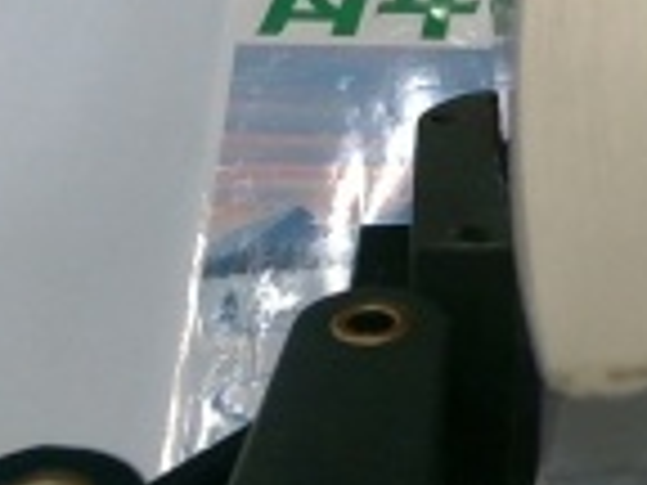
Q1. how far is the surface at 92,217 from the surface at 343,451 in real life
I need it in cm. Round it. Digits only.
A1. 31

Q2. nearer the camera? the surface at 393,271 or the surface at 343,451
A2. surface at 343,451

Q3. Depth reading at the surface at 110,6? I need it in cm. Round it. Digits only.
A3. 41

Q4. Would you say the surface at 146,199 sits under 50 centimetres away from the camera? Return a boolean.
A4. True

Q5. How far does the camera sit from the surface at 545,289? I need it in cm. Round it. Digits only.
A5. 6

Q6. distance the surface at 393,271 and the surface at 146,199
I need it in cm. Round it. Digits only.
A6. 28

